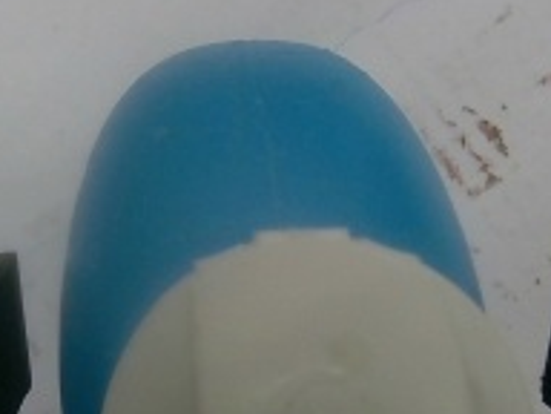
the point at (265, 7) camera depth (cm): 24.7
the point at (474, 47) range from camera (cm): 25.2
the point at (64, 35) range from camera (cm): 23.8
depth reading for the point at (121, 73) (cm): 23.8
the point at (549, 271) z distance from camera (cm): 24.4
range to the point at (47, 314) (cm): 22.4
